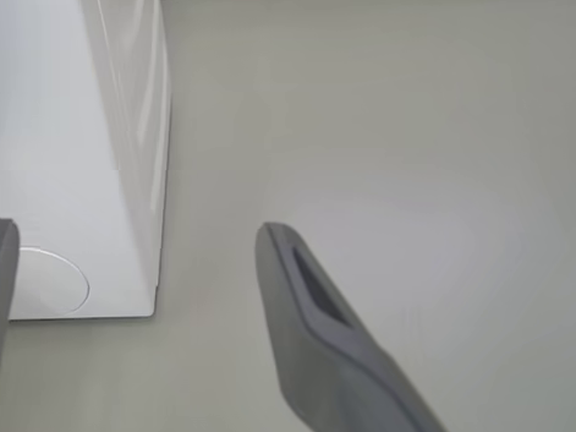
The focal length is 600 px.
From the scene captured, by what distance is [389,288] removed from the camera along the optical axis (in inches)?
24.65

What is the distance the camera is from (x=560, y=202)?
2.306 ft

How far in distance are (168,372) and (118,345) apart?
5.6 centimetres

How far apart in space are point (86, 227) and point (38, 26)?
0.183 metres

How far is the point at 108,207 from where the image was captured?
46.7 cm

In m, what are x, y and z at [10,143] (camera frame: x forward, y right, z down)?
(0.411, -0.198, -0.050)

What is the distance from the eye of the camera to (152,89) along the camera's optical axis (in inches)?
24.81

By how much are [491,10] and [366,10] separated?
0.176 meters

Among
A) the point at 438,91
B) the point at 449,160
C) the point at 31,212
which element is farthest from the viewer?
the point at 438,91

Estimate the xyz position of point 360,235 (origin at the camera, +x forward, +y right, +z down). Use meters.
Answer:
(0.674, 0.070, 0.019)

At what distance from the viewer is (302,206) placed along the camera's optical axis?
70.4cm

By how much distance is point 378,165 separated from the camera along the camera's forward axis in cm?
75.0

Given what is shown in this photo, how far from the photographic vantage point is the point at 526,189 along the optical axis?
71.7cm

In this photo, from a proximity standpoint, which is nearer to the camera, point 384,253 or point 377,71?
point 384,253

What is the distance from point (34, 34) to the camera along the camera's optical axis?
13.91 inches

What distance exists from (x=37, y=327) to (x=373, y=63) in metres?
0.585

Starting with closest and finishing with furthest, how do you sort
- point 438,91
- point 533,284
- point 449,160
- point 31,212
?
point 31,212
point 533,284
point 449,160
point 438,91

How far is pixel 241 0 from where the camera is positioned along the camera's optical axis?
106.0 cm

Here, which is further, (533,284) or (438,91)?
(438,91)

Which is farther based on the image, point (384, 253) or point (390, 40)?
point (390, 40)

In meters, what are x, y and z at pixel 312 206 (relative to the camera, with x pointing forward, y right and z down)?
(0.704, 0.025, -0.011)

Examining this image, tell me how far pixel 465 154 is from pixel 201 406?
0.419m

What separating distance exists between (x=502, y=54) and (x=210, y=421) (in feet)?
2.112
